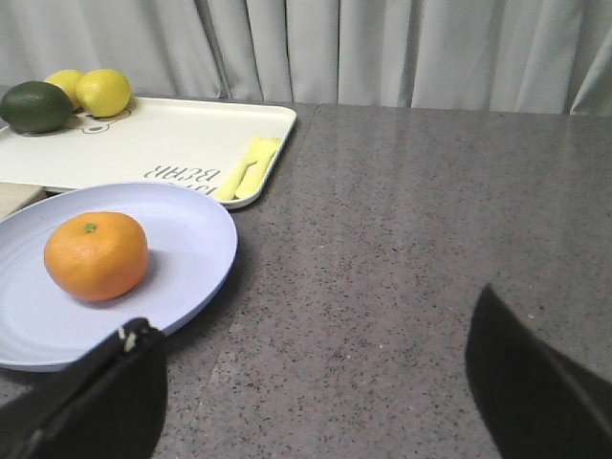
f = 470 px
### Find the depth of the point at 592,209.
Its depth is about 482 millimeters.

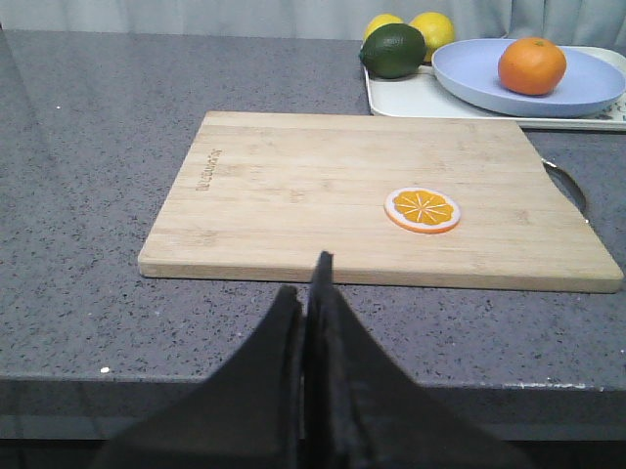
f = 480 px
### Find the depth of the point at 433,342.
Its depth is about 295 millimeters.

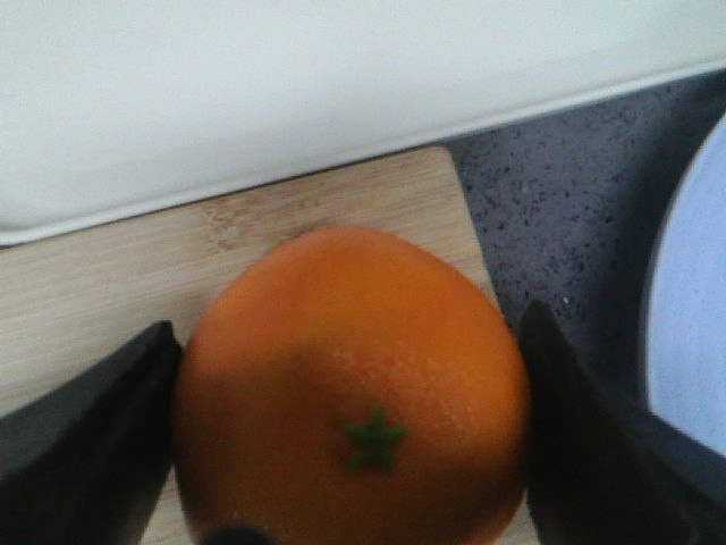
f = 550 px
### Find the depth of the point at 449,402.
Its depth is about 88 millimeters.

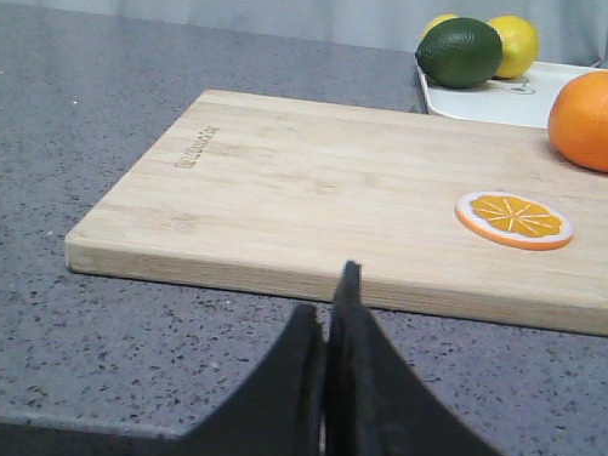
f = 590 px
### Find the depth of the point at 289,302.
Its depth is about 256 millimeters.

